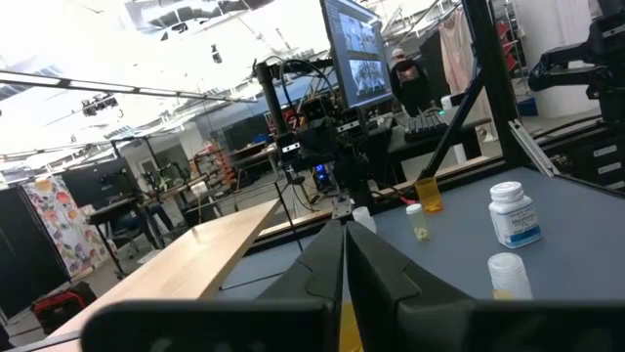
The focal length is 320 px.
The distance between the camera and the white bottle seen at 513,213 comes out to 43 cm.
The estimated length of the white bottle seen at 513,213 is 9 cm.
